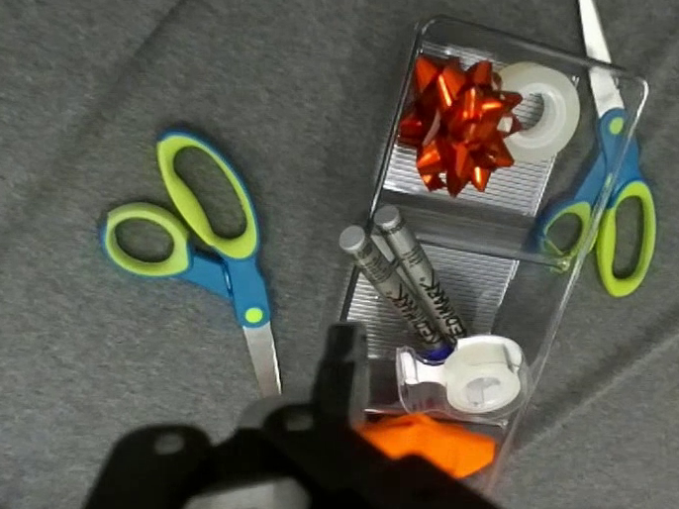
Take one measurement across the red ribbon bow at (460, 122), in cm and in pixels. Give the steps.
True size ≈ 6.3 cm
Opposite edges: (446, 190), (474, 63)
Size in pixels = √((474 - 446)² + (190 - 63)²) = 130 px
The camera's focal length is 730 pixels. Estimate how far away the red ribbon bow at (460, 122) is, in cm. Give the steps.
Depth = focal length × true size / size in pixels = 730 × 6.3 / 130 = 35.4 cm
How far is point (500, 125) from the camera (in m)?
0.364
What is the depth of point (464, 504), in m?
0.089
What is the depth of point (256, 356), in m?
0.446
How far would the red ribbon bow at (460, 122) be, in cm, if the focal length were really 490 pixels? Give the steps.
Depth = focal length × true size / size in pixels = 490 × 6.3 / 130 = 23.7 cm
